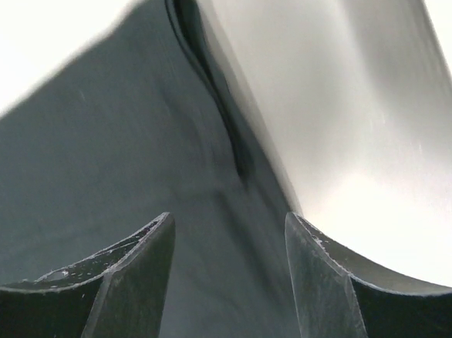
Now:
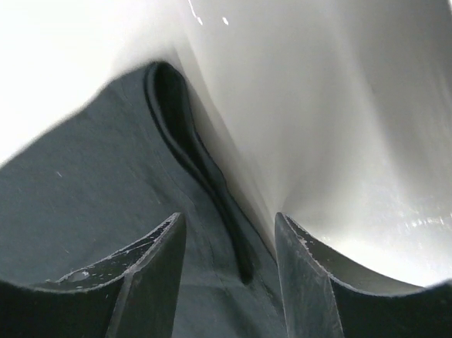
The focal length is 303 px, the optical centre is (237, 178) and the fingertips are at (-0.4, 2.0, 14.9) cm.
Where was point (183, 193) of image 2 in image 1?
[192, 105]
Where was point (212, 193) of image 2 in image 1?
[217, 99]
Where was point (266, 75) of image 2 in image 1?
out of view
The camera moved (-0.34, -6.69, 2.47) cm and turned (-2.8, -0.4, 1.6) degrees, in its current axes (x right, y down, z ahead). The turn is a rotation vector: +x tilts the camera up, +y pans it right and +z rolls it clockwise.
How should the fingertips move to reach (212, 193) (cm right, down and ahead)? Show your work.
In image 1: (217, 99)
Lens distortion: small
Without the rotation = (217, 99) rotated by (2.8, 0.4, -1.6) degrees = (216, 84)
Disparity in y = 84 - 193 = -109 px
Pixels from centre = 84 - 178 = -94 px
Depth = (focal length * move down - pixels from centre * move ahead) / disparity = (303 * (-6.69) - (-94) * 2.47) / (-109) = (-2027.07 - (-232.18)) / (-109) = -1794.89 / (-109) = 16.5 cm
Right of the camera = (x - centre x) * depth / focal length = (212 - 237) * 16.5 / 303 = -1.4 cm
Down from the camera = (y - centre y) * depth / focal length = (193 - 178) * 16.5 / 303 = 0.8 cm
From the fingertips = (right, down, depth) - fingertips = (-1.4, 0.8, 16.5) - (-0.4, 2.0, 14.9) = (-1.0, -1.2, 1.6) cm
Between the fingers? no
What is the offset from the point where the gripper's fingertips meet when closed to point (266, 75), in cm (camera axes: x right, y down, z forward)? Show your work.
In image 1: out of view, so can't triangulate
Estimated depth: about 13.3 cm
Right of the camera = (x - centre x) * depth / focal length = (266 - 237) * 13.3 / 303 = 1.3 cm
Down from the camera = (y - centre y) * depth / focal length = (75 - 178) * 13.3 / 303 = -4.5 cm
From the fingertips = (right, down, depth) - fingertips = (1.3, -4.5, 13.3) - (-0.4, 2.0, 14.9) = (1.7, -6.5, -1.6) cm
Between the fingers? no
